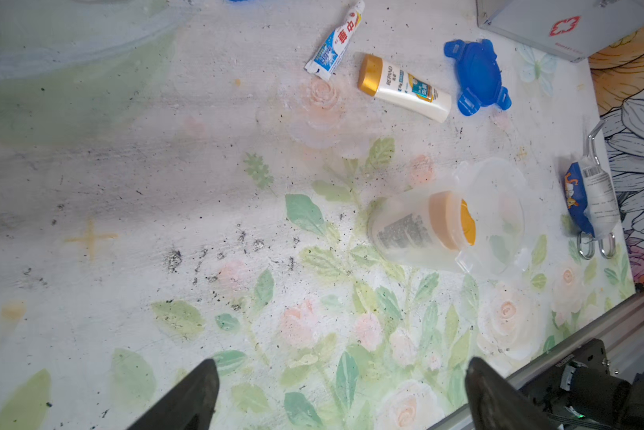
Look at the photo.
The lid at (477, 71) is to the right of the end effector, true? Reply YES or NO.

YES.

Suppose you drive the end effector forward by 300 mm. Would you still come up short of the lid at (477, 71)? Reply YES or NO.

YES.

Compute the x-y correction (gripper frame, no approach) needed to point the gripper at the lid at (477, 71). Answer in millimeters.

191 mm right, 102 mm up.

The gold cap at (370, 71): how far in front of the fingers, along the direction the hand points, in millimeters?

Roughly 276 mm.

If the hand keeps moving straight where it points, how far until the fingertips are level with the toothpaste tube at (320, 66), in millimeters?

Roughly 266 mm.

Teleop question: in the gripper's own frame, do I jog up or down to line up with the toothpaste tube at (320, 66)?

Up.

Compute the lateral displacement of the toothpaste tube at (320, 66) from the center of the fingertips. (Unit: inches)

1.0 in left.

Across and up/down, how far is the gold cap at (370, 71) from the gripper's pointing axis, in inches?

1.1 in right, 3.9 in up.

